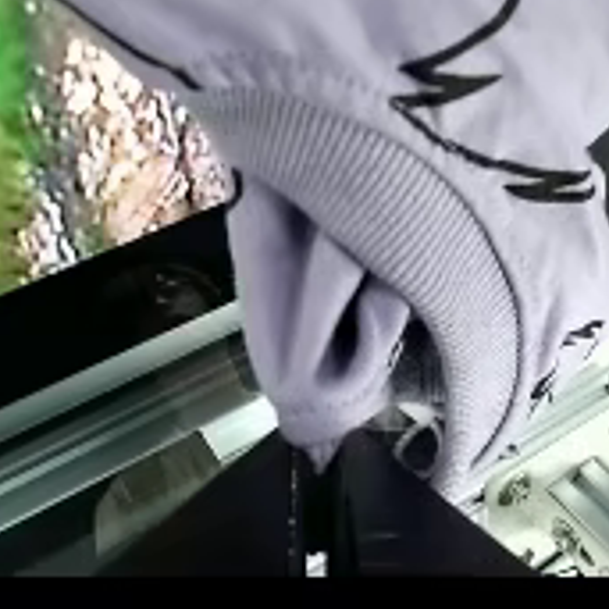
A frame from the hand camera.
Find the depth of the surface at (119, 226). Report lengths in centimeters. about 26.4 centimeters
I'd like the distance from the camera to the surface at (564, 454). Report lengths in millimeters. about 406 millimeters
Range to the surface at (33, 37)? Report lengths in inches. about 8.6 inches
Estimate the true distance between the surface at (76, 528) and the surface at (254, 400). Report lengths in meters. about 0.080 meters
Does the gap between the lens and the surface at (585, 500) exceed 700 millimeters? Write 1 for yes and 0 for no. 0
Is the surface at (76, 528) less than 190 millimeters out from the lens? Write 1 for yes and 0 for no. 0
